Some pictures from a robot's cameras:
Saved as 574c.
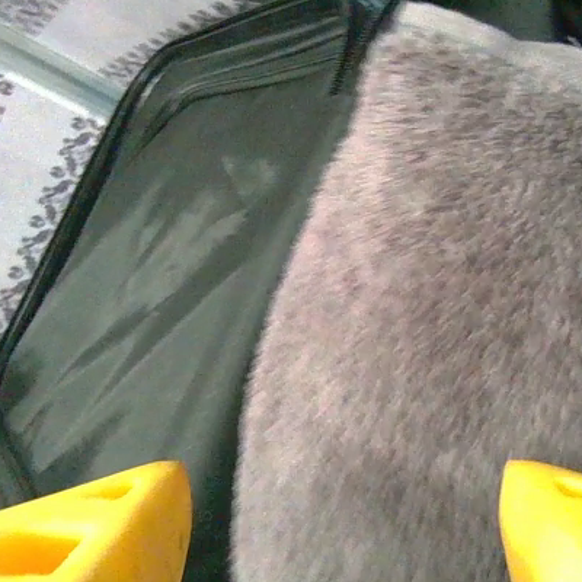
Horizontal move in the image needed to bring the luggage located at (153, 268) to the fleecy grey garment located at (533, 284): right.
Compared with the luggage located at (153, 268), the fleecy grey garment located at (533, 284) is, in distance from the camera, closer.
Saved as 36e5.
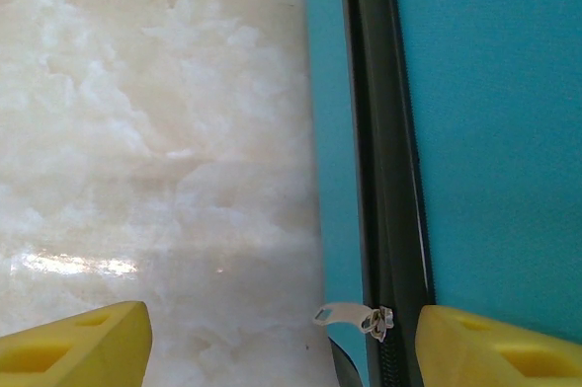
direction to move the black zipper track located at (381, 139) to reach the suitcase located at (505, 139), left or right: right
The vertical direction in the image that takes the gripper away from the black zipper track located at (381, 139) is down.
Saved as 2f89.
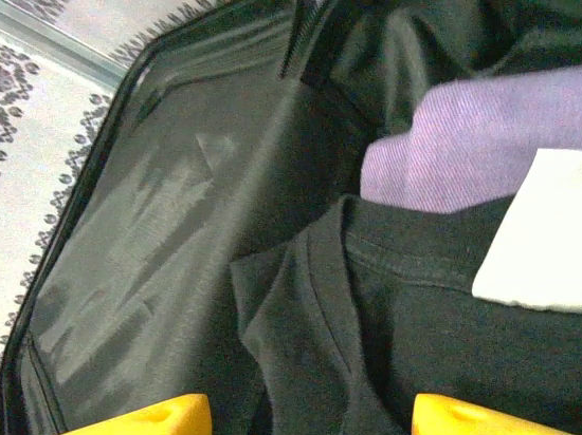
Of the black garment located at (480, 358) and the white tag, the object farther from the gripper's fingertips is the white tag.
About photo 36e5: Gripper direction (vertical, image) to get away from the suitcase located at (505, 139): down.
